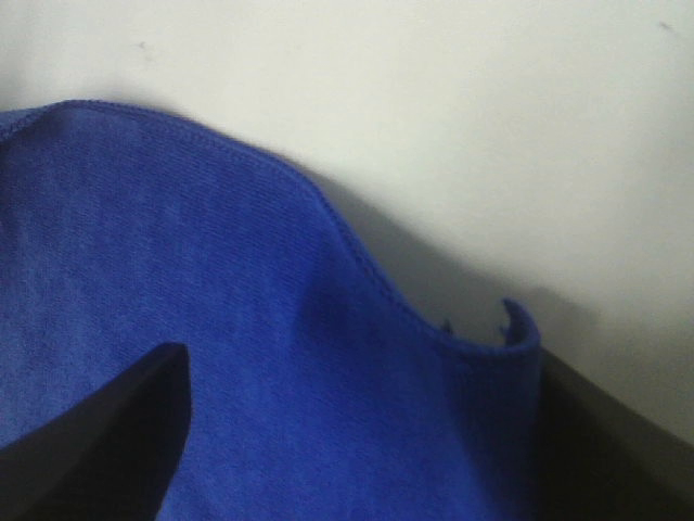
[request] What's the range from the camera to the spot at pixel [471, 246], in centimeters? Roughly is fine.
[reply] 13 cm
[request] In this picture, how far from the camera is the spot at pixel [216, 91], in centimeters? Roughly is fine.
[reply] 16 cm
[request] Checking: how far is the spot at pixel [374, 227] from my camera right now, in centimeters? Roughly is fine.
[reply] 14 cm
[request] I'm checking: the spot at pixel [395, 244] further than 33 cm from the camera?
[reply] no
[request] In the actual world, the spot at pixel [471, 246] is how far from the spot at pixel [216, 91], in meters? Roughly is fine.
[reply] 0.08 m
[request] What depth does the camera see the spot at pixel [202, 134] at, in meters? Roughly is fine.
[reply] 0.15 m
